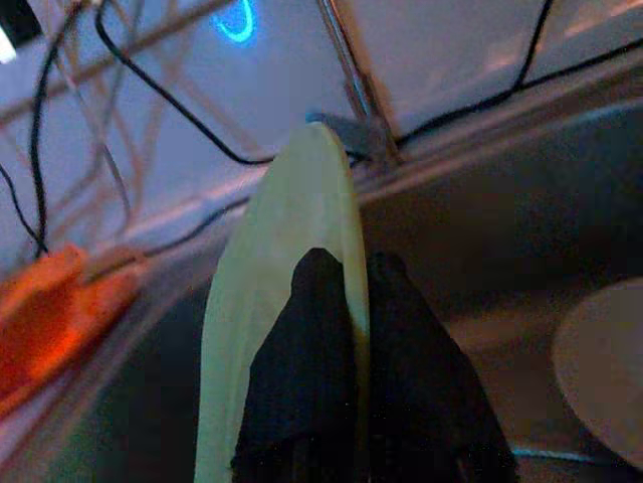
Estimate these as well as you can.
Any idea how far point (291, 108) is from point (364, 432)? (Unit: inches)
14.7 in
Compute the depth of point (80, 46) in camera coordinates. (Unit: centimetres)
35.8 cm
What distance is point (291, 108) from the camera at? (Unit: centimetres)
40.2 cm
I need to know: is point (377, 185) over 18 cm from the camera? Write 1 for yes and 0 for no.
1
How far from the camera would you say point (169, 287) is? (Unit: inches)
14.2 in
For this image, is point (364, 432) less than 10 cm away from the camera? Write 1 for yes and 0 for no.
1
